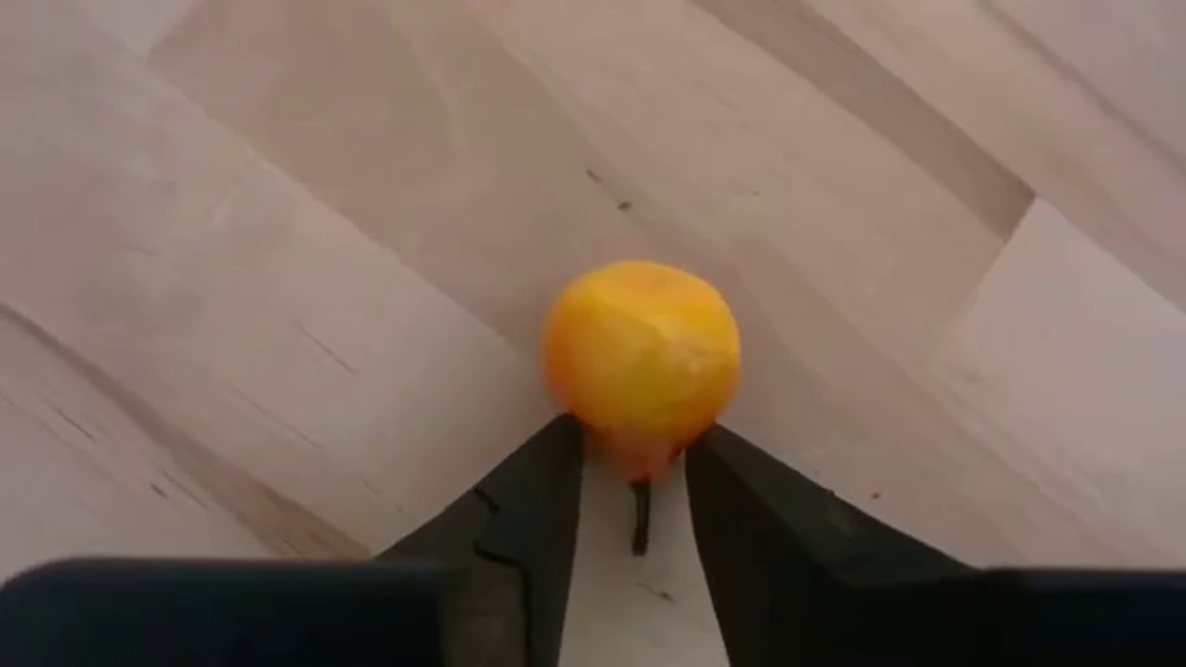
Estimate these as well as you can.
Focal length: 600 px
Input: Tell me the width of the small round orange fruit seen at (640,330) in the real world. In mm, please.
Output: I'd say 30 millimetres.
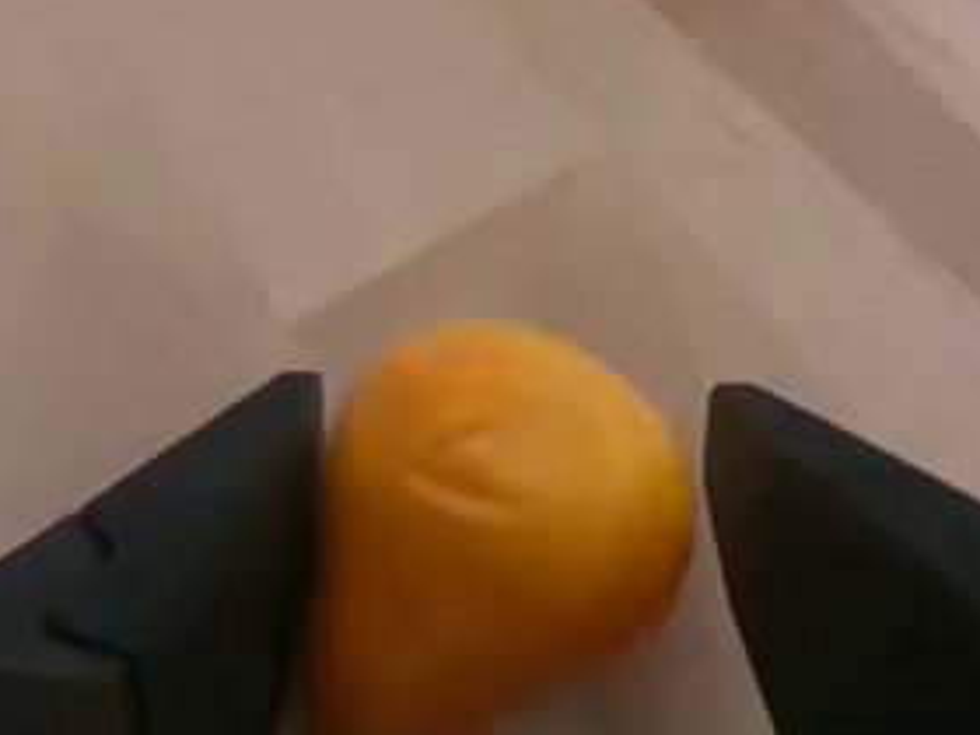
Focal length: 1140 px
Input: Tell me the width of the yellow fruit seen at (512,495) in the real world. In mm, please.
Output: I'd say 30 millimetres.
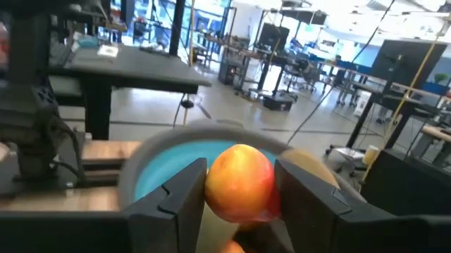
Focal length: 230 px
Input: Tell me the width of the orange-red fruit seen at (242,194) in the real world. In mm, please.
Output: I'd say 27 millimetres.
